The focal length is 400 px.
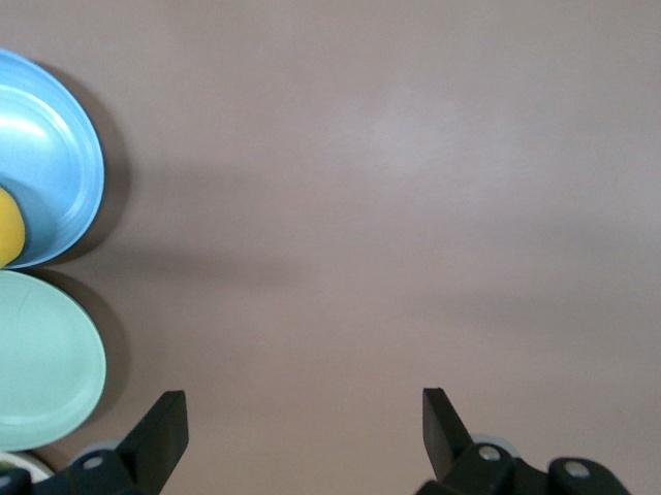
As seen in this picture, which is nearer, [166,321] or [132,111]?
[132,111]

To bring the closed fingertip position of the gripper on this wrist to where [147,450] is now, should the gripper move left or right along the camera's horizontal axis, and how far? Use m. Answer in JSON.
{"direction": "left", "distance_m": 0.044}

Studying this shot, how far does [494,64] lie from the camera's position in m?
0.413

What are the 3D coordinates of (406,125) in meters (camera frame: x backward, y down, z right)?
(-0.417, -0.130, 0.077)

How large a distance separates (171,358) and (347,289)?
211mm

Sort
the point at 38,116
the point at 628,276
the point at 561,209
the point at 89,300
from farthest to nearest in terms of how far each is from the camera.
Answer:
the point at 628,276 → the point at 561,209 → the point at 89,300 → the point at 38,116

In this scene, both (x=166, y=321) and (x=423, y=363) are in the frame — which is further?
(x=423, y=363)

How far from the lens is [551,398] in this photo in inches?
20.28

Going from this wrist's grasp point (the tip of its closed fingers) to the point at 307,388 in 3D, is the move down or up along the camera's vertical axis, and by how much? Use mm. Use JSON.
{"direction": "down", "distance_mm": 105}

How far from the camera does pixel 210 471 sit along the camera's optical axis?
0.483 meters

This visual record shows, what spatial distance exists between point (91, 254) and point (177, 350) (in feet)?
0.446

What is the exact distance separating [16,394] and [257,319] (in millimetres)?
269

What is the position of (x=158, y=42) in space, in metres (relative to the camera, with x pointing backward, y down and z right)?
(-0.374, -0.195, -0.164)

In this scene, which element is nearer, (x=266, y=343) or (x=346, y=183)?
(x=346, y=183)

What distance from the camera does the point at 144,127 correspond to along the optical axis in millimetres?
389

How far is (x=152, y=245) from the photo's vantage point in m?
0.415

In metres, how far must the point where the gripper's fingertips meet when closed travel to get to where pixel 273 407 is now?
0.340

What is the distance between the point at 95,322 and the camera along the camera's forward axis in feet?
1.398

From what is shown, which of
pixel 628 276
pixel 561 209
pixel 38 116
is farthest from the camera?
pixel 628 276

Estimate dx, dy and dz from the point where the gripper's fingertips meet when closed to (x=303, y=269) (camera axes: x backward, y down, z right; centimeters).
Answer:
(-27.6, -3.7, -2.2)

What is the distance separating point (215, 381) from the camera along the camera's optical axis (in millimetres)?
457

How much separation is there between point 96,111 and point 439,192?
355 mm

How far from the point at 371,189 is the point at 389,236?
0.057 metres

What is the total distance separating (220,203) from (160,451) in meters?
0.315

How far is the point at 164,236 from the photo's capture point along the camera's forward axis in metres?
0.414

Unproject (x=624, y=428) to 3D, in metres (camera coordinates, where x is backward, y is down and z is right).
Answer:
(-0.540, 0.245, 0.398)

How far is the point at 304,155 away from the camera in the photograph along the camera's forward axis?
0.412 meters
